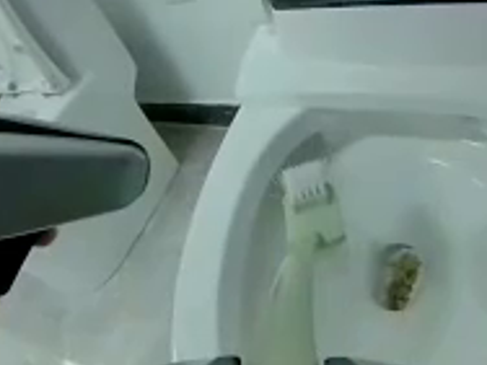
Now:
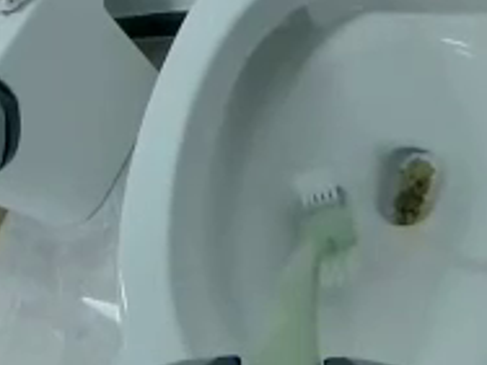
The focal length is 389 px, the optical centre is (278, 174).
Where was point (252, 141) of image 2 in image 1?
[274, 237]
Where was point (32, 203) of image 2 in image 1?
[46, 268]
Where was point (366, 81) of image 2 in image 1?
[366, 190]
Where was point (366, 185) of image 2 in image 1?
[363, 274]
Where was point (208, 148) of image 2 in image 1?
[245, 245]
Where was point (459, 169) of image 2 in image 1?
[440, 264]
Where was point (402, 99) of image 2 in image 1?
[395, 205]
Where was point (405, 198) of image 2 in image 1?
[396, 286]
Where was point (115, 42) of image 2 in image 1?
[139, 129]
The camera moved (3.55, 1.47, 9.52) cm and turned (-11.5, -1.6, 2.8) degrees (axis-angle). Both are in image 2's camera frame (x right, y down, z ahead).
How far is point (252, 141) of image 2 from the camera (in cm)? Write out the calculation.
Same point in image 1: (274, 237)
Lens distortion: small
Corrected for the turn = (274, 237) rotated by (11.5, 1.6, -2.8) degrees = (286, 158)
Shift in x = 286 - 252 = 34 px
Pixels from centre = 286 - 278 = 8 px
Depth = (focal length · move right - pixels from centre · move ahead) / shift = (389 · 3.55 - 8 · 9.52) / 34 = (1380.95 - 76.16) / 34 = 1304.79 / 34 = 38.4 cm
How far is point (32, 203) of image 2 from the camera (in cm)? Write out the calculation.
Same point in image 1: (46, 268)
Lens distortion: too large to triangulate
Depth by eye ≈ 77.4 cm
